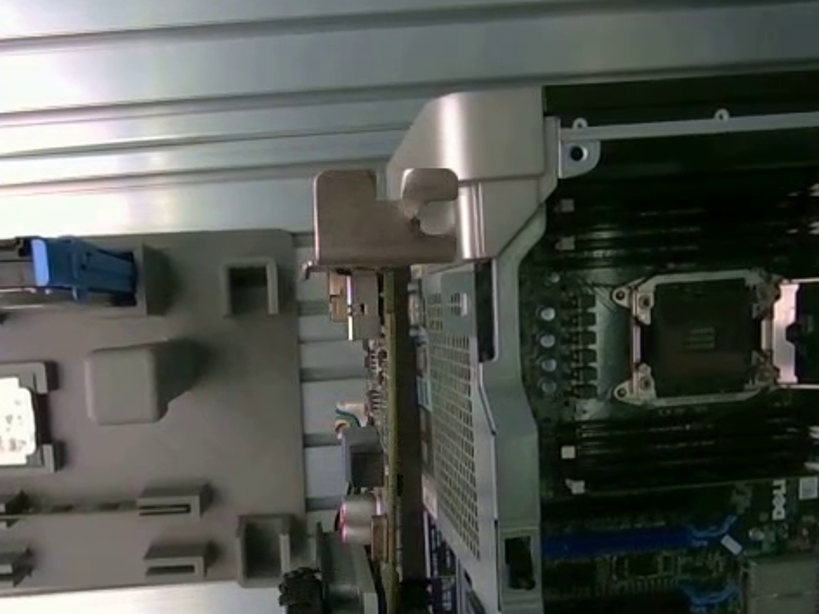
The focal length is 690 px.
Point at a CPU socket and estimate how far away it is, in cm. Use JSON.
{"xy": [703, 325], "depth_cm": 39.0}
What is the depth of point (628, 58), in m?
0.39
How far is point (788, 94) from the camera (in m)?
0.23
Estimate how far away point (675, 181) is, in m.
0.38
